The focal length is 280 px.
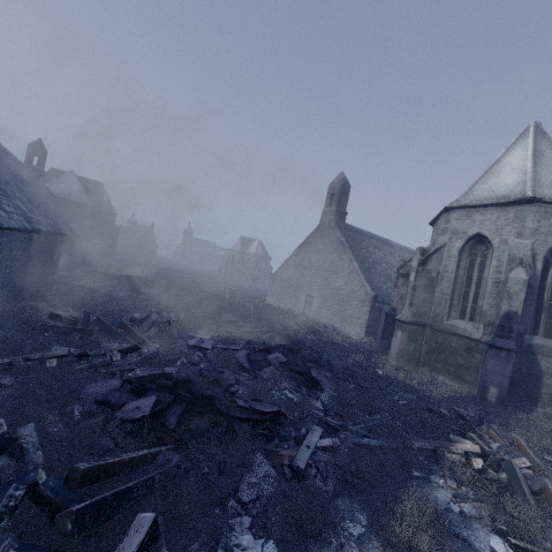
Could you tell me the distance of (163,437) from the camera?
4.32 meters

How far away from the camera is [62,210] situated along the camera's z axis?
30.7 m

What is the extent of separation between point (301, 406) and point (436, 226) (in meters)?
11.7

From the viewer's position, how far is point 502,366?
910 centimetres

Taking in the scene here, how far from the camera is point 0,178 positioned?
11.9 meters

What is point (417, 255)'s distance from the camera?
40.1 feet

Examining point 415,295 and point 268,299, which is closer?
point 415,295

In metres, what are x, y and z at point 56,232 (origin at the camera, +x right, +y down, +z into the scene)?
(-11.49, -2.25, 14.85)

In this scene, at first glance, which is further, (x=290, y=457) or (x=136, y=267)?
(x=136, y=267)

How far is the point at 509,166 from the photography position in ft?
38.9

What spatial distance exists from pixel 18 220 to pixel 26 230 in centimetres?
38

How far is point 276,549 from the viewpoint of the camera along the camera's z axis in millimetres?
3142

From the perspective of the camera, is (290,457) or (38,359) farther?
(38,359)

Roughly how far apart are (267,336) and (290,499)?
835 centimetres

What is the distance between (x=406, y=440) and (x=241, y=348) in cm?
557

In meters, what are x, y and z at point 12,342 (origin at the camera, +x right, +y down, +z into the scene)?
(-5.75, 1.46, 6.21)

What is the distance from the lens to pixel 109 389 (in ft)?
16.6

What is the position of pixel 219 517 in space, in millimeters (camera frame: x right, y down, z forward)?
(-639, 2746, 3199)

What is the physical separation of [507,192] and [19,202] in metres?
19.8

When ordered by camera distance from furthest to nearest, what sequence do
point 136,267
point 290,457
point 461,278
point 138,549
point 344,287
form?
point 136,267 → point 344,287 → point 461,278 → point 290,457 → point 138,549

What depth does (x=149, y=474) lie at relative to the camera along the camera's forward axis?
3420 mm

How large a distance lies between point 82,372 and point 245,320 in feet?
36.7

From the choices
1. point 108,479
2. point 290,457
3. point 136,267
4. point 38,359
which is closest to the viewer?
point 108,479
